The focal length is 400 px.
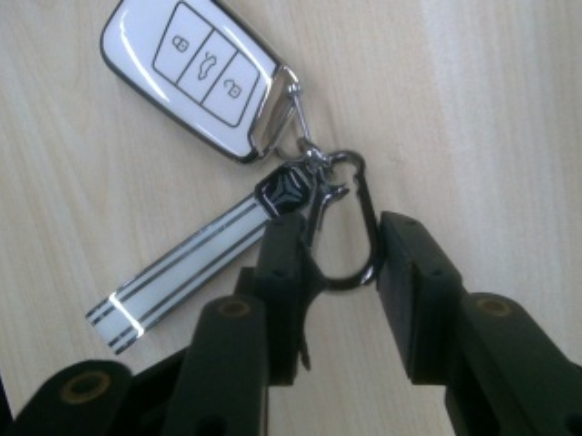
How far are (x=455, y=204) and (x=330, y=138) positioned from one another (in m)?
0.048

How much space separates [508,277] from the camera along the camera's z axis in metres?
0.133

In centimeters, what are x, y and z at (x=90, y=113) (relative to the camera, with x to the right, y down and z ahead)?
(-7.3, -3.8, 14.5)

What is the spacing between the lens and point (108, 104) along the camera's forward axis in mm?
144

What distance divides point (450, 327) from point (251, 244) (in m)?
0.079

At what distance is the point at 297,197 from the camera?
112 millimetres

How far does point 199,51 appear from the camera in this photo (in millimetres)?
123

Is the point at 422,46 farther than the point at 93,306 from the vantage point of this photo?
No

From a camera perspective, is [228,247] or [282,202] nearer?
[282,202]

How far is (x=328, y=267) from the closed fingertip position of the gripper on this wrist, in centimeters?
3.2

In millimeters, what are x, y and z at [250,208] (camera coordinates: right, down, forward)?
(-14, -3, 137)

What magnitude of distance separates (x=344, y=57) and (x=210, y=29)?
0.145 feet

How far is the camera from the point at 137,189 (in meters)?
0.146

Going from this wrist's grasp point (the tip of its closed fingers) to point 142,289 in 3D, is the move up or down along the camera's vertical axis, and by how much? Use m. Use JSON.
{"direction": "down", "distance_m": 0.019}

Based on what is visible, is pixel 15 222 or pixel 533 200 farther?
pixel 15 222

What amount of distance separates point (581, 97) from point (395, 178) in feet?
0.211

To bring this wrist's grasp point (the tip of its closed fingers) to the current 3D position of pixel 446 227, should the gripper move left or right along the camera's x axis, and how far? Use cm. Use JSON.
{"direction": "right", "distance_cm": 4.1}

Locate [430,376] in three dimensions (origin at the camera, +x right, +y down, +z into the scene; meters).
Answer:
(0.027, 0.030, 0.074)

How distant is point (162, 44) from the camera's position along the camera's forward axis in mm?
123

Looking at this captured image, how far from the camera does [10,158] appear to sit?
0.151m

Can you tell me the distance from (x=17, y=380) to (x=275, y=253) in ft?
0.477

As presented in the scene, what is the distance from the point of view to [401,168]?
5.25 inches

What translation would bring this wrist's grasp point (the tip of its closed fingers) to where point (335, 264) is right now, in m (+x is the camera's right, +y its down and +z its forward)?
(0.003, 0.010, 0.028)

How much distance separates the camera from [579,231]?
5.04 inches
